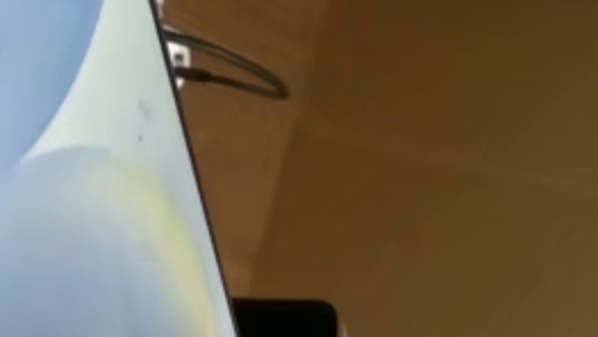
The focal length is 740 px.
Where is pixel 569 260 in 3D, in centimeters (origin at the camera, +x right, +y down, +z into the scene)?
(27.0, 9.7, 81.5)

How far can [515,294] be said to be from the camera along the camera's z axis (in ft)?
2.720

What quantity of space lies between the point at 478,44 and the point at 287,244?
30.5cm

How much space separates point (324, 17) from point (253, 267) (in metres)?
0.309

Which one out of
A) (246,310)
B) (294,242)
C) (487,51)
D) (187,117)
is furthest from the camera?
(294,242)

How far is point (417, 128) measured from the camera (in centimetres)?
86.9

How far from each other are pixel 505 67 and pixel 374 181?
0.589ft

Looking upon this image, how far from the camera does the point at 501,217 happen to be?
2.745ft

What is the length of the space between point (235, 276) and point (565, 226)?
0.352 metres

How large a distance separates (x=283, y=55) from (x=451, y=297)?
1.054 ft

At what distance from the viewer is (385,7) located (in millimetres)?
887

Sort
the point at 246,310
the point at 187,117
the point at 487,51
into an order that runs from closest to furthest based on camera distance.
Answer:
1. the point at 246,310
2. the point at 187,117
3. the point at 487,51

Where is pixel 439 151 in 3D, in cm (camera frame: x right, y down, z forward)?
(14.9, -1.7, 86.1)

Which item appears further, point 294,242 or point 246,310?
point 294,242

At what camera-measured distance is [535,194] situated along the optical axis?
2.716 feet

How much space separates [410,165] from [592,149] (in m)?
0.177

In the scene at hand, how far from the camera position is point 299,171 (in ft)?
2.983

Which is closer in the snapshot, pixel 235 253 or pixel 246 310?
pixel 246 310

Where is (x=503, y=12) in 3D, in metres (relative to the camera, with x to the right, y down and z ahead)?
(0.207, -0.160, 0.847)

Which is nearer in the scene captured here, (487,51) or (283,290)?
(487,51)

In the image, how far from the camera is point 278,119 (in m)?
0.868

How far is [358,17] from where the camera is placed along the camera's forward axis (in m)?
0.898

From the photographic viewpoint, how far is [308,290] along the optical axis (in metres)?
0.898
